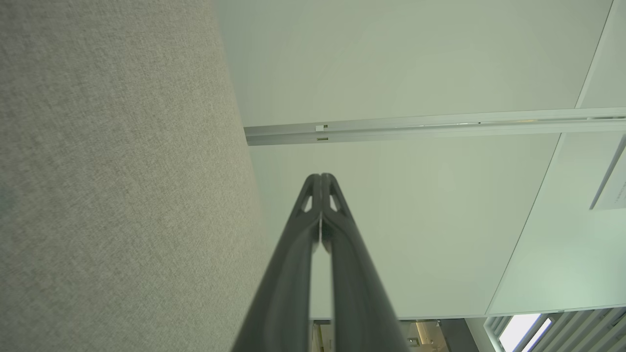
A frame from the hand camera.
(1) Depth reading at the point at (x=241, y=70)? (Unit: cm) Format: JSON
Solution: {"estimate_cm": 66}
(2) Depth reading at the point at (x=201, y=294)? (Unit: cm) Format: JSON
Solution: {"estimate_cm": 24}
(3) Depth reading at the point at (x=503, y=302)? (Unit: cm) Format: JSON
Solution: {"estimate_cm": 104}
(4) Depth reading at the point at (x=525, y=85)? (Unit: cm) Format: JSON
Solution: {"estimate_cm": 63}
(5) Depth reading at the point at (x=547, y=122)? (Unit: cm) Format: JSON
Solution: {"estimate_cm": 65}
(6) Depth reading at the point at (x=537, y=141)? (Unit: cm) Format: JSON
Solution: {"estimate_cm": 70}
(7) Estimate how far from the lens the point at (x=96, y=188) is. (Unit: cm) Format: JSON
Solution: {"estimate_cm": 14}
